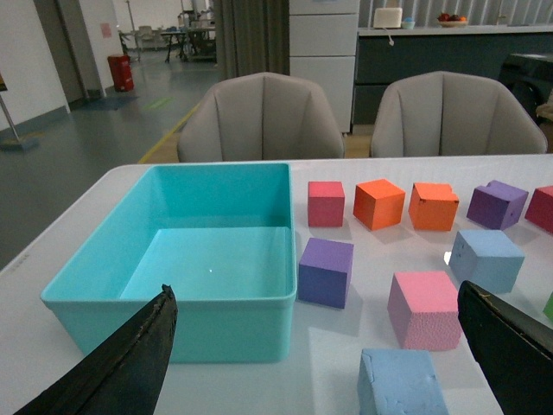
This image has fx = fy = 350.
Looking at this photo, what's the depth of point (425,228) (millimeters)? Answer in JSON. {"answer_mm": 573}
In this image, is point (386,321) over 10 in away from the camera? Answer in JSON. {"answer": true}
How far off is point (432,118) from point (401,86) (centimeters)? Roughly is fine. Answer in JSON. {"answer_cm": 14}
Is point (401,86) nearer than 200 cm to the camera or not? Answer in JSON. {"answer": true}
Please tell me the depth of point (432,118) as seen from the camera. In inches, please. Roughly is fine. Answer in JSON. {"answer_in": 41}
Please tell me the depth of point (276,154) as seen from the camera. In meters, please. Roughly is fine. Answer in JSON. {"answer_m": 1.07}
